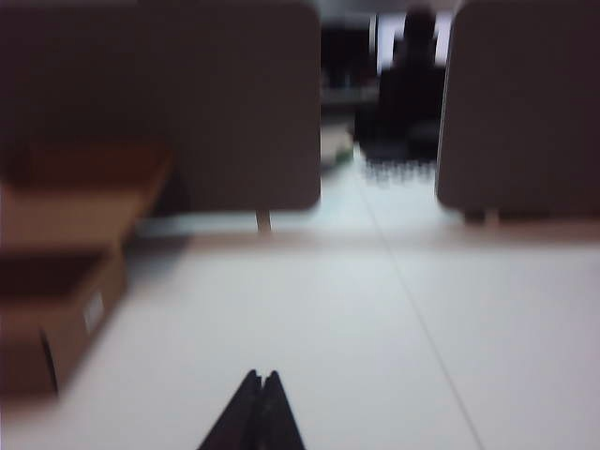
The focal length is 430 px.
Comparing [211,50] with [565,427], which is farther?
[211,50]

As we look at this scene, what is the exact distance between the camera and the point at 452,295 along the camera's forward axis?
532 mm

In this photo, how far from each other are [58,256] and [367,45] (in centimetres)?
287.6

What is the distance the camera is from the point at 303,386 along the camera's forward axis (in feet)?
1.271

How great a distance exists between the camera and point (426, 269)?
60.1 centimetres

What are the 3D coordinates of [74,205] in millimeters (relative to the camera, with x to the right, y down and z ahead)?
(-342, -26, 635)

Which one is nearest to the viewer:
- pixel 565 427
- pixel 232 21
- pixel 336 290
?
pixel 565 427

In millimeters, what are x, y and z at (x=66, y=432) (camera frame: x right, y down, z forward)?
(-192, 168, 343)

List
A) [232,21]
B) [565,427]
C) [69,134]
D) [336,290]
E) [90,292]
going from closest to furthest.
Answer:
1. [565,427]
2. [90,292]
3. [336,290]
4. [232,21]
5. [69,134]

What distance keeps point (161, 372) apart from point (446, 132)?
549 mm

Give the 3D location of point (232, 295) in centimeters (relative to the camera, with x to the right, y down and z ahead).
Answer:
(-9.3, 9.1, 54.0)

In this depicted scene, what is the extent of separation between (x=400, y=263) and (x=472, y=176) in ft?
0.741

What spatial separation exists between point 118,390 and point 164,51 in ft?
1.575

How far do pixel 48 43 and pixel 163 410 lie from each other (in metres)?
0.565

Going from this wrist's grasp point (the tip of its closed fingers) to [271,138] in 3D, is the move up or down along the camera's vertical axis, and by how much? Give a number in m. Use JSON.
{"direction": "up", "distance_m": 0.175}

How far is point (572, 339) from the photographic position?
444 mm

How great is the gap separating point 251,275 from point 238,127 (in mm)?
246

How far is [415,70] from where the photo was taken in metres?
2.457

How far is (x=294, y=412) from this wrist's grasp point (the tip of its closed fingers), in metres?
0.290

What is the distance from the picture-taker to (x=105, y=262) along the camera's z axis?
49.2cm

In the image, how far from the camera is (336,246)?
0.684 meters

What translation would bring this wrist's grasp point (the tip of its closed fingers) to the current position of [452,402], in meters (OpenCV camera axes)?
(0.135, 0.116, 0.271)

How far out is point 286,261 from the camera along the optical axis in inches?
24.92

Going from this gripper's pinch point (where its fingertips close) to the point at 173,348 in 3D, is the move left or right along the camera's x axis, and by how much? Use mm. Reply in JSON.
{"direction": "left", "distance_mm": 127}

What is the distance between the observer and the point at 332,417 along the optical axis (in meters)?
0.354

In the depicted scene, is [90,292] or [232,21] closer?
[90,292]

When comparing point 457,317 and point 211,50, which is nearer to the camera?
point 457,317
